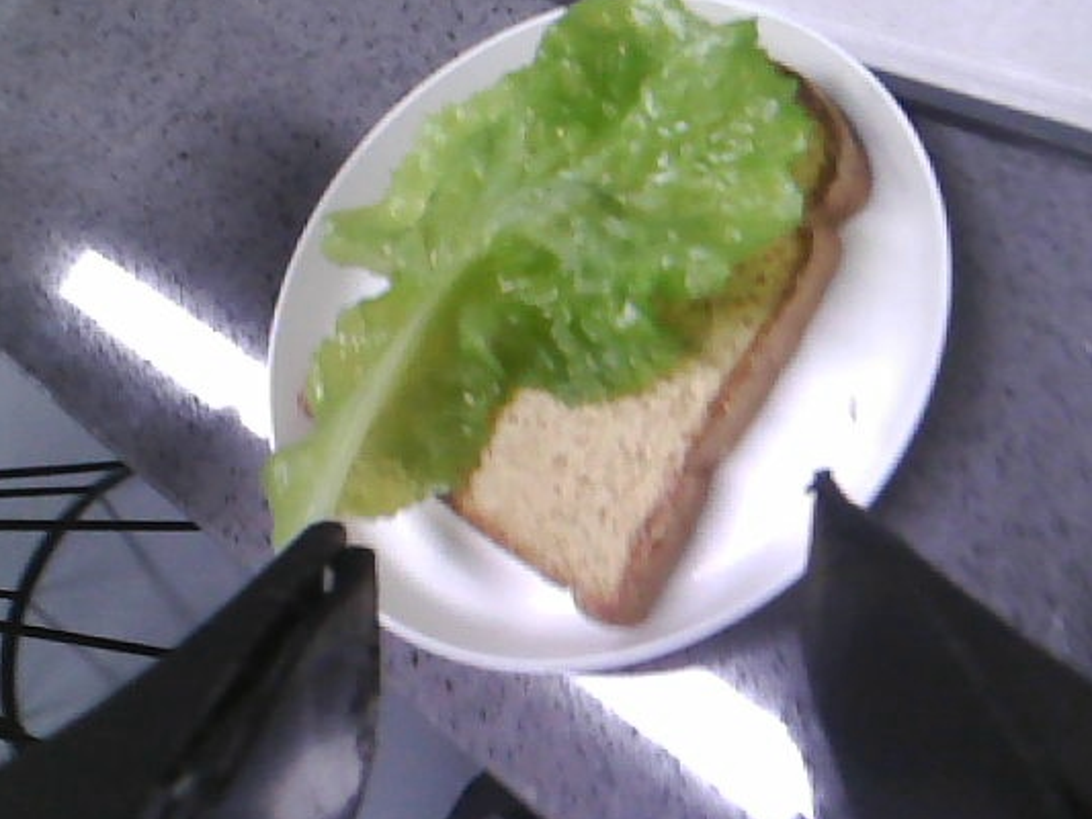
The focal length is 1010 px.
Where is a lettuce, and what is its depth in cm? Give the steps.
Location: (562, 211)
Endpoints: (266, 466), (775, 66)
Size in the image = √((775 − 266)² + (466 − 66)²) = 647 px
True size ≈ 14.8 cm
Distance = focal length × true size / size in the image = 1010 × 14.8 / 647 = 23.1 cm
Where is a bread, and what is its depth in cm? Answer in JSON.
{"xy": [591, 490], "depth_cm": 23.2}
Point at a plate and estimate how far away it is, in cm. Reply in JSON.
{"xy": [845, 406], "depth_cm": 23.1}
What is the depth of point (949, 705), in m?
0.075
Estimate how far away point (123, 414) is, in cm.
33.5
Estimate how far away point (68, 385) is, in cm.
35.1
